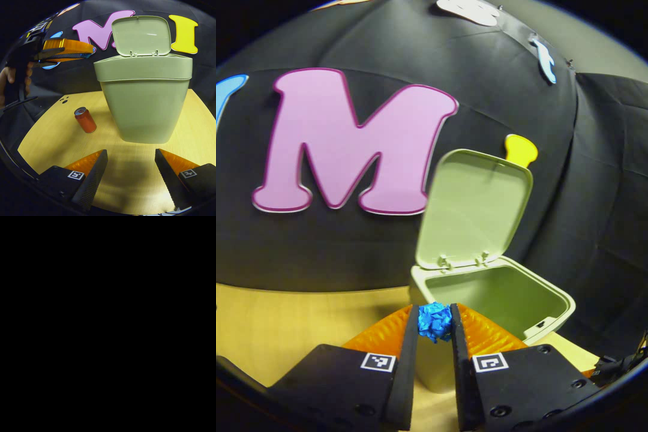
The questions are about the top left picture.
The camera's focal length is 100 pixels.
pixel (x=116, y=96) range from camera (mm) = 194
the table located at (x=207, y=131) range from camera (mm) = 197
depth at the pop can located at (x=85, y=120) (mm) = 362
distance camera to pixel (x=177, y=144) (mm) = 227
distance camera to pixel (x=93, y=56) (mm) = 477
